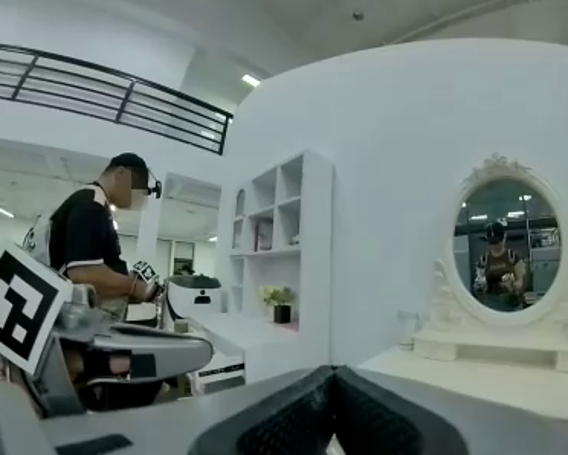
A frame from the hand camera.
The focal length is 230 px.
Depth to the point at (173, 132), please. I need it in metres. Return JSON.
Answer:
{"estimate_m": 3.40}
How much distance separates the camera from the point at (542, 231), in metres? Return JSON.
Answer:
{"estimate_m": 0.54}
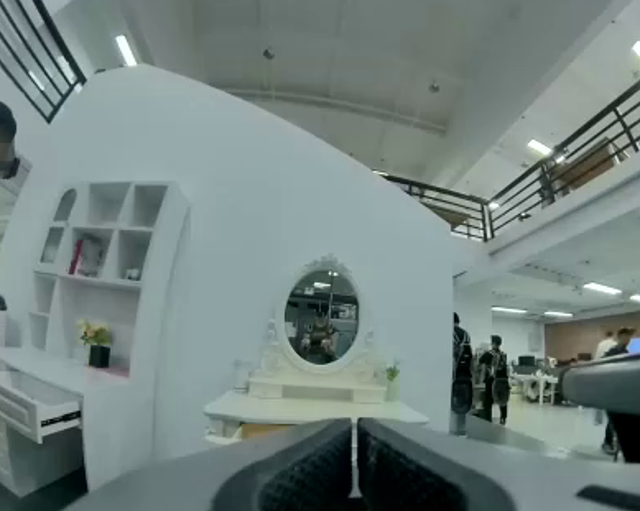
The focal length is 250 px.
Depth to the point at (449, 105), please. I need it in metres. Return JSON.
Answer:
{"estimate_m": 4.56}
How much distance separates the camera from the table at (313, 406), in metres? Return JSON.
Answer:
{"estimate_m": 1.04}
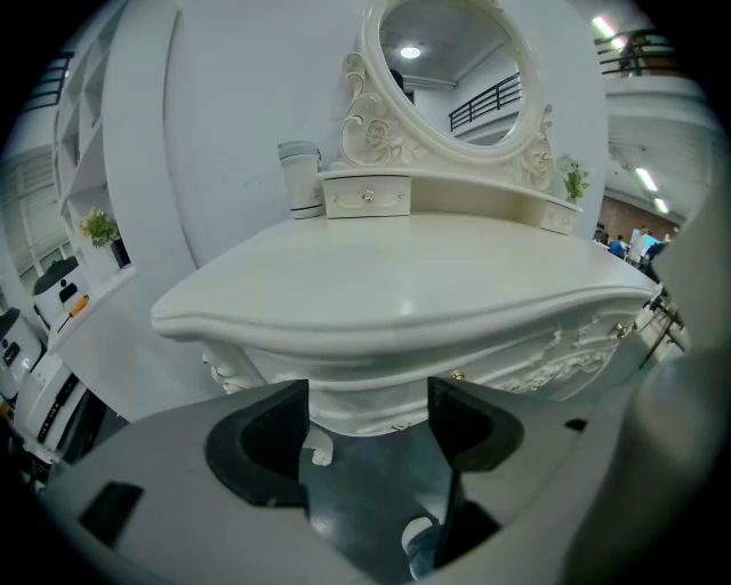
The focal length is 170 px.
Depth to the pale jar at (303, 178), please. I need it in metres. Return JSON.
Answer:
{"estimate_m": 0.33}
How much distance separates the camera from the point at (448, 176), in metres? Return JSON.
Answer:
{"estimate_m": 0.28}
